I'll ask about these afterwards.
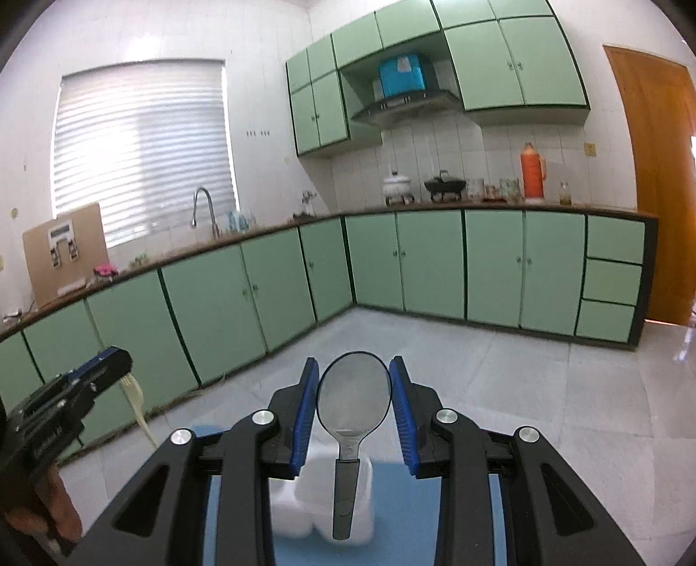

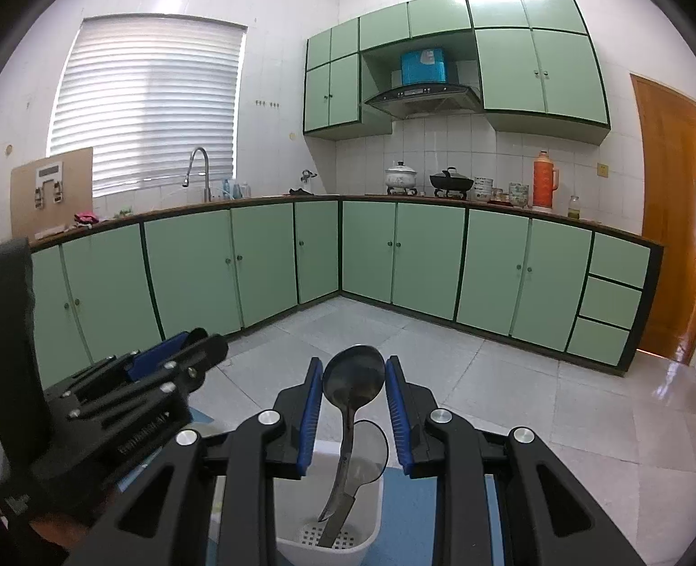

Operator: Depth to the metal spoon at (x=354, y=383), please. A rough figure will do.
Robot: ~0.1 metres
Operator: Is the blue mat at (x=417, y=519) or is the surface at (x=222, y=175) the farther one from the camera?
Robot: The surface at (x=222, y=175)
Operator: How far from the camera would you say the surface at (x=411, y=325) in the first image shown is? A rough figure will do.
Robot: ~1.8 metres
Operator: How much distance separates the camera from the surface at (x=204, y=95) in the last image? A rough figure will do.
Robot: ~1.4 metres
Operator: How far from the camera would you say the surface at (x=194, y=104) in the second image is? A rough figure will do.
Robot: ~1.4 metres
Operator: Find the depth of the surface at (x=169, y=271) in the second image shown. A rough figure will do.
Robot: ~1.1 metres
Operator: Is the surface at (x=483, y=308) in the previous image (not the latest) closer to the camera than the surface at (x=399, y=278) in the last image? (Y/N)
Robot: Y
